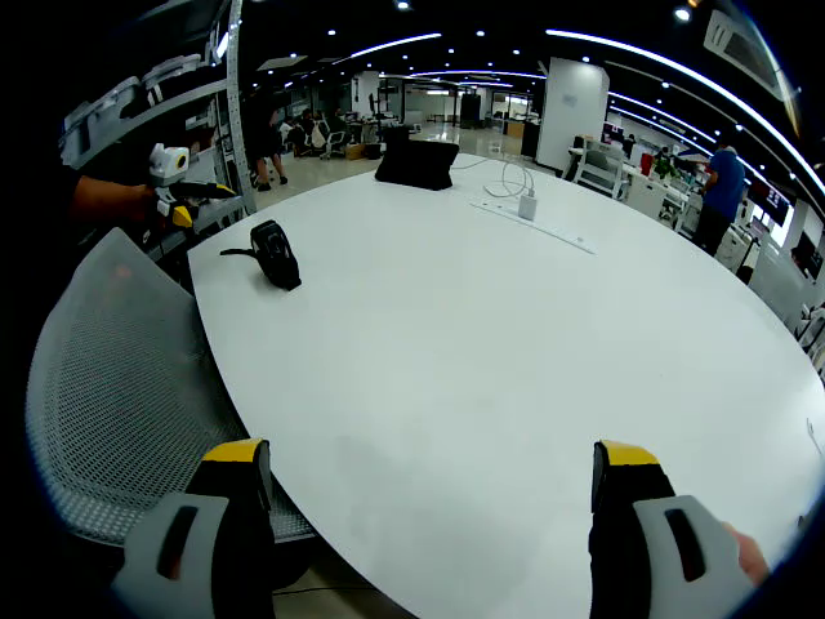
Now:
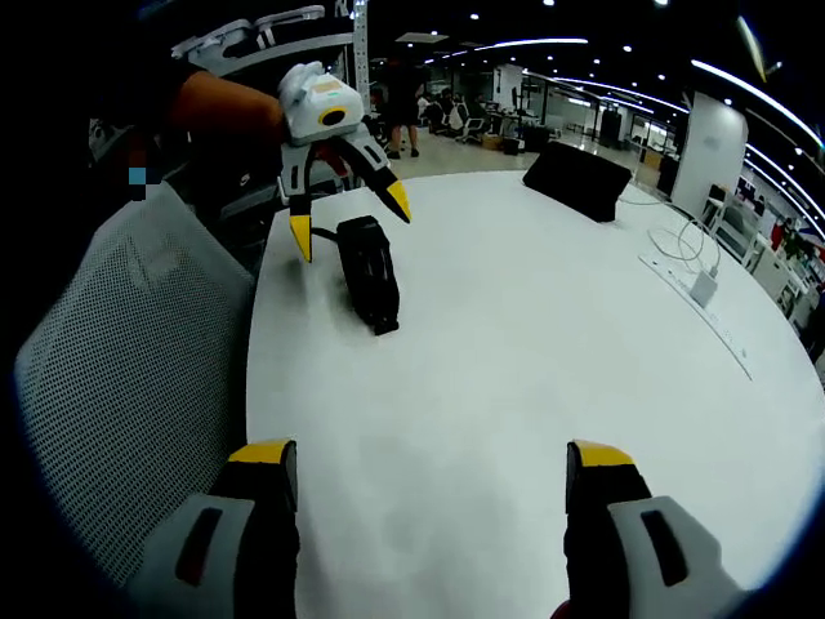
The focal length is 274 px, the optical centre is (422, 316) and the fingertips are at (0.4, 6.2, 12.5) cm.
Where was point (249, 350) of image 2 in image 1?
[210, 345]
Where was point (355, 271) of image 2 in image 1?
[266, 256]
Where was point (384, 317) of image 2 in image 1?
[291, 279]
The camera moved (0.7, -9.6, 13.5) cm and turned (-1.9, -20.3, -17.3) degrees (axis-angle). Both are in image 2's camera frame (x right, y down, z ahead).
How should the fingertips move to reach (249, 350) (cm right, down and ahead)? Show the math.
Match in image 1: (210, 345)
Lens distortion: too large to triangulate
Estimated depth: about 24.6 cm
Right of the camera: about -18.3 cm
Down from the camera: about 3.6 cm
Offset = (right, down, depth) - fingertips = (-18.3, 3.6, 24.6) - (0.4, 6.2, 12.5) = (-18.7, -2.6, 12.1) cm
Between the fingers? no
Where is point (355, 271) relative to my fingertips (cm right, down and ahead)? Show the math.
Match in image 1: (266, 256)
Lens distortion: too large to triangulate
Estimated depth: about 23.3 cm
Right of the camera: about -5.9 cm
Down from the camera: about -3.9 cm
Offset = (right, down, depth) - fingertips = (-5.9, -3.9, 23.3) - (0.4, 6.2, 12.5) = (-6.3, -10.1, 10.8) cm
Between the fingers? no
